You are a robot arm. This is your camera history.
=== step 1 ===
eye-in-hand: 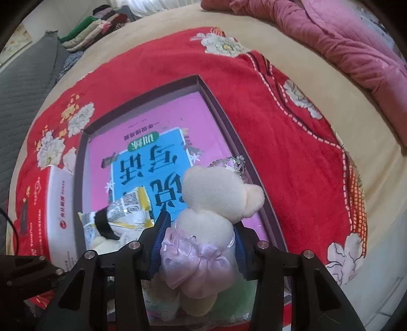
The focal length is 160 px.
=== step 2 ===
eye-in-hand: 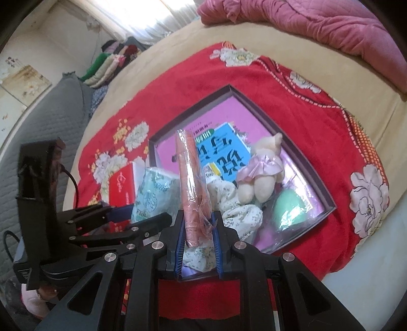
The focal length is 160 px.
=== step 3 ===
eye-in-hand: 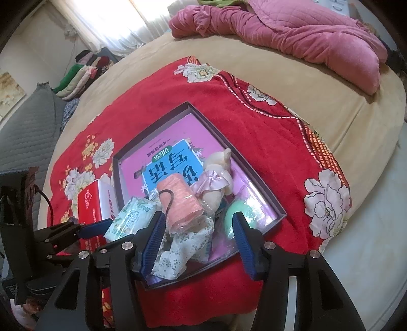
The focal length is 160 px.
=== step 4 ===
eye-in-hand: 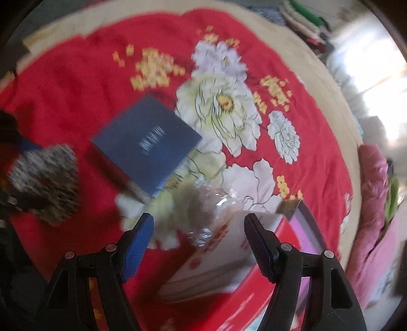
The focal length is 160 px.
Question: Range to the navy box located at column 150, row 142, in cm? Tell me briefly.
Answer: Maybe 12.4 centimeters.

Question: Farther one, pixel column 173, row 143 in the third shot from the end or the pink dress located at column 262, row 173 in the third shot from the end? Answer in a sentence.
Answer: Pixel column 173, row 143 in the third shot from the end is the more distant one.

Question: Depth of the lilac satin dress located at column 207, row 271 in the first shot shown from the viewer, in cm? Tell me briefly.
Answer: I'd say 7.5 centimeters.

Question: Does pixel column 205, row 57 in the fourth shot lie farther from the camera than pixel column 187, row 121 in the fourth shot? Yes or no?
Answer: yes

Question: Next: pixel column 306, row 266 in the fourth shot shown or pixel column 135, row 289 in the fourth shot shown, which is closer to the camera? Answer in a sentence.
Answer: Pixel column 306, row 266 in the fourth shot shown is nearer the lens.

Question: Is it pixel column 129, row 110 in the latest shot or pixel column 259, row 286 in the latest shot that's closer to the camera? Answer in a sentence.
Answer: Pixel column 259, row 286 in the latest shot is in front.

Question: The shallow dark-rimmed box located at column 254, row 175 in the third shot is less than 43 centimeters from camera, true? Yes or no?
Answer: yes

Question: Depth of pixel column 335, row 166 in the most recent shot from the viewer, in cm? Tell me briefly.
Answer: I'd say 34.6 centimeters.

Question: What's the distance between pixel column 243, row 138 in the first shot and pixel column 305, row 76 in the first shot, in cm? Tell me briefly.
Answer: 23.2 centimeters

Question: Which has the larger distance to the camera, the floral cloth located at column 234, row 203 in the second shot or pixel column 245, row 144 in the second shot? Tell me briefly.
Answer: Pixel column 245, row 144 in the second shot is further.

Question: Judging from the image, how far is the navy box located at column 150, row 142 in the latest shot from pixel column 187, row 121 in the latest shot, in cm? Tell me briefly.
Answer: Looks like 9.2 centimeters.

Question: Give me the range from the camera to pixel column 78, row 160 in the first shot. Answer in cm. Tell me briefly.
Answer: I'd say 19.7 centimeters.

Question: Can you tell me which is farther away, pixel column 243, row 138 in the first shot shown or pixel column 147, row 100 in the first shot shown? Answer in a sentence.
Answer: It would be pixel column 147, row 100 in the first shot shown.

